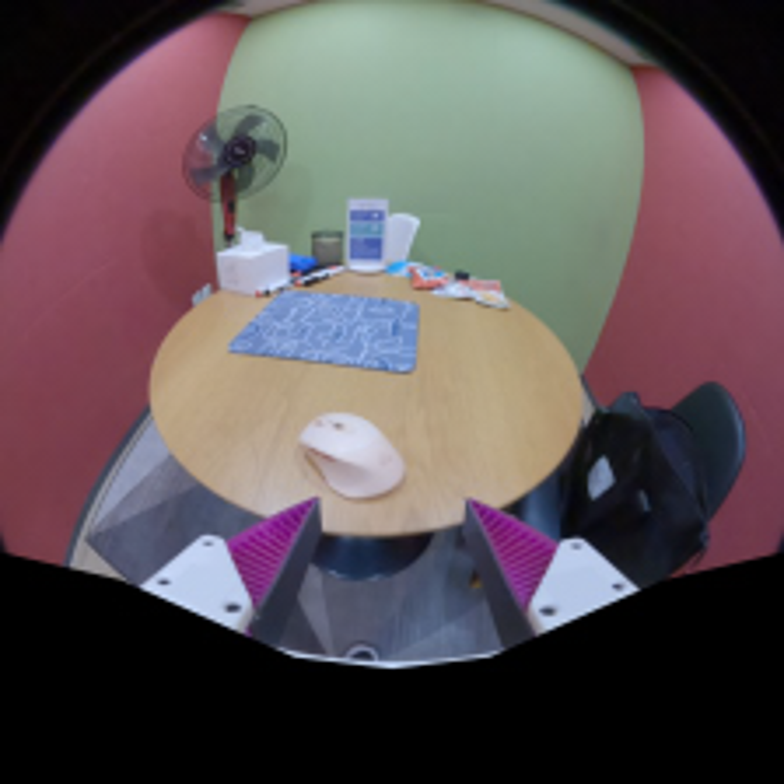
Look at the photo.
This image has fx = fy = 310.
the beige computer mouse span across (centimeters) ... 6.6
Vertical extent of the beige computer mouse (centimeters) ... 4.4
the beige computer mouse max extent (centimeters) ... 9.4
